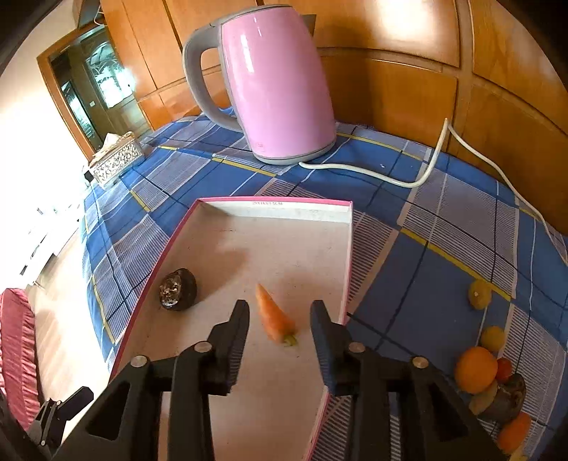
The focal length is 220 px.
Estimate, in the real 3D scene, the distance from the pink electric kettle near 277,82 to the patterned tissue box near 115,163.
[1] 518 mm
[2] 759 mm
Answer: 1
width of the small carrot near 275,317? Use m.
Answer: 0.020 m.
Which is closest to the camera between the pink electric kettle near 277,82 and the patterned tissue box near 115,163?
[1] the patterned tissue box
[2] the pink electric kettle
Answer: 2
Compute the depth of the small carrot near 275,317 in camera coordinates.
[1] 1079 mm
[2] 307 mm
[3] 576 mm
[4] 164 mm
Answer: 4
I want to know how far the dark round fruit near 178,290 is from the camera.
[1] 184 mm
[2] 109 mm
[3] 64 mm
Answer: 1
